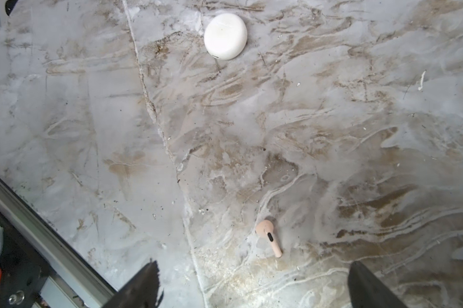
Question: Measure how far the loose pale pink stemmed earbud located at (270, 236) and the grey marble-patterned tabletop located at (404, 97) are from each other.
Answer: 0.173 m

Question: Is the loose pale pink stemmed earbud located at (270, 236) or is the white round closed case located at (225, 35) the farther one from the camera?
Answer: the white round closed case

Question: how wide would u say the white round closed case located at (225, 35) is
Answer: 0.048 m

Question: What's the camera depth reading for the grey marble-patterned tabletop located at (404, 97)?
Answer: 0.203 m

